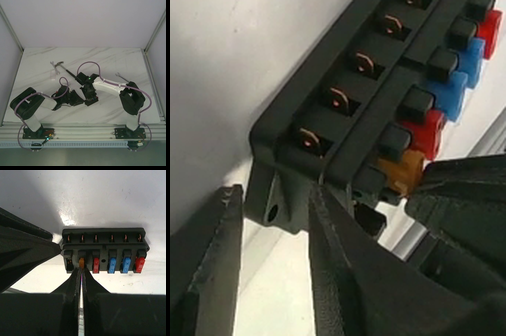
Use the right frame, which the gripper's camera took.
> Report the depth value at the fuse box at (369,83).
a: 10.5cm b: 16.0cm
b: 16.0cm
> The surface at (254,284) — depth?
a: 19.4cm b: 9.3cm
a: 19.4cm
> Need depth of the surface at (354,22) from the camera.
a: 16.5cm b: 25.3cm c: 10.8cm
a: 16.5cm
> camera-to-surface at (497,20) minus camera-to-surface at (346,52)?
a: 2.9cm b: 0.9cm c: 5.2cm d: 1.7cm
a: 2.9cm
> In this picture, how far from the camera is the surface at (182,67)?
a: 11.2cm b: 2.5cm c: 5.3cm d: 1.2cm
a: 11.2cm
